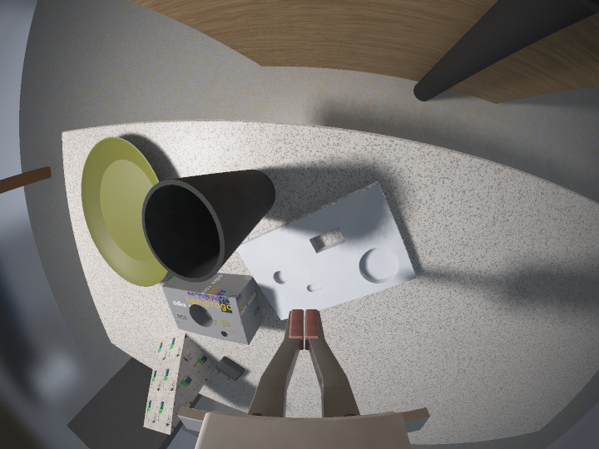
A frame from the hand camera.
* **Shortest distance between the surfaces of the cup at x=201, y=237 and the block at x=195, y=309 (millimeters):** 66
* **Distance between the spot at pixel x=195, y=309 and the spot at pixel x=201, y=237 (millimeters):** 131
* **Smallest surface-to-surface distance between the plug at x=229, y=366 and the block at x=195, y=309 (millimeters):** 86
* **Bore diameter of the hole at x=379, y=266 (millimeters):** 38
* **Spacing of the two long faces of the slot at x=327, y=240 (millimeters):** 15
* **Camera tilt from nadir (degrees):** 24
